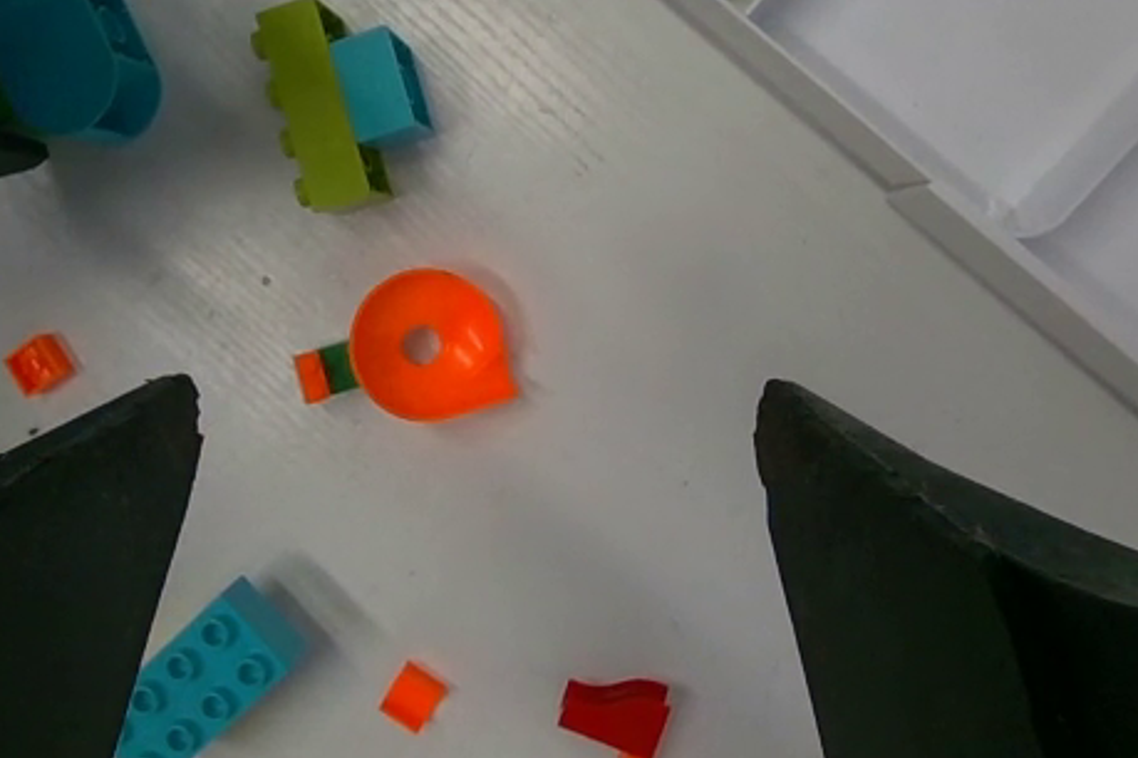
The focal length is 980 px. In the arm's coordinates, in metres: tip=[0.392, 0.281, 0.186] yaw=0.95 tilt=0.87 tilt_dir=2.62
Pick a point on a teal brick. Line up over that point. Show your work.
Teal brick: pixel (204, 682)
Going straight down, the gripper lands at: (559, 329)
Error right in the picture ≈ -0.106 m
Error up in the picture ≈ -0.108 m
Picture right, in the arm's axes = (cos(yaw), sin(yaw)) = (cos(0.95), sin(0.95)) = (0.582, 0.813)
Picture up, in the arm's axes = (-sin(yaw), cos(yaw)) = (-0.813, 0.582)
Move = error right · picture right + error up · picture up = -0.106 · (0.582, 0.813) + (-0.108) · (-0.813, 0.582) = (0.026, -0.149) m
Target = tip + move = (0.392, 0.281) + (0.026, -0.149) = (0.418, 0.132) m
Distance to move = √(0.026² + (-0.149)²) = 0.151 m
Lined up already (within 0.02 m)? 0.151 ≥ 0.02, so no
